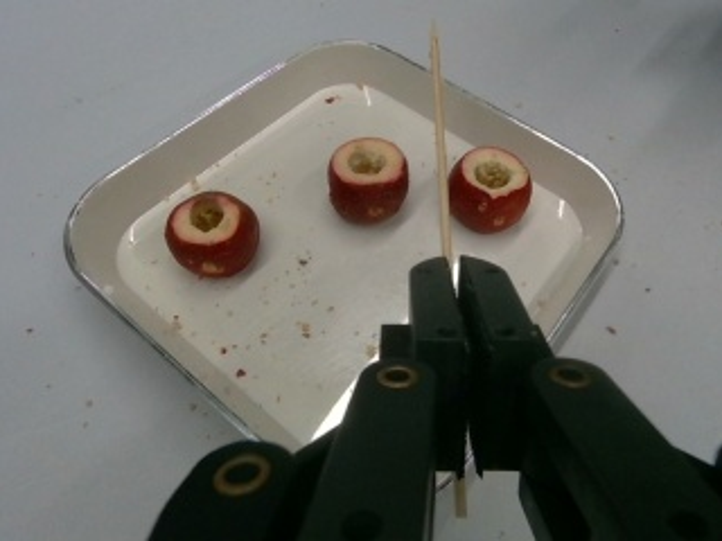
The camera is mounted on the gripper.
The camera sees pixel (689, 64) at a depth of 10 in.
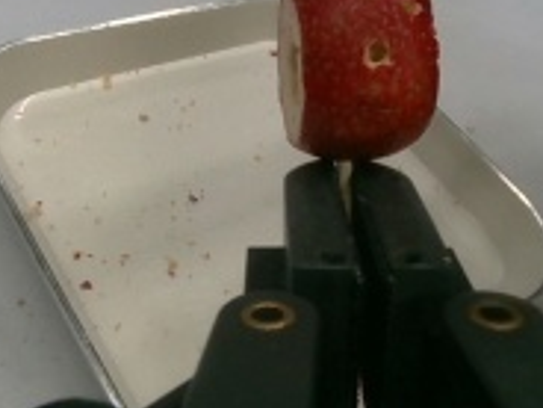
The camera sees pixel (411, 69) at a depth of 3 in.
